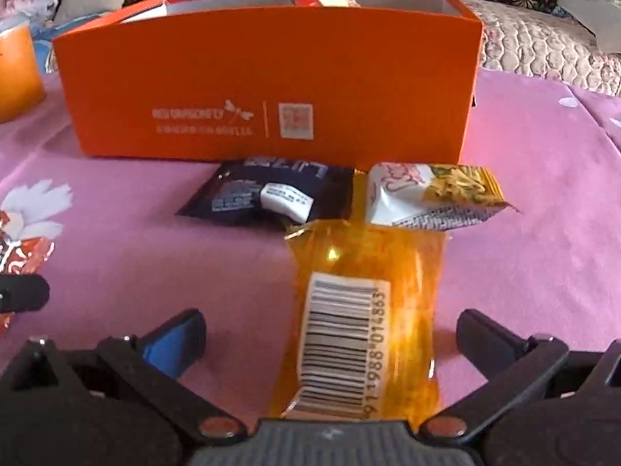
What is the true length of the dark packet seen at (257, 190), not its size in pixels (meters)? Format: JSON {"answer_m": 0.084}
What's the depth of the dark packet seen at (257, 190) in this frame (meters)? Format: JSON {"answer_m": 0.190}
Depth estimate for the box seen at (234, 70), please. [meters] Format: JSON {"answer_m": 0.202}
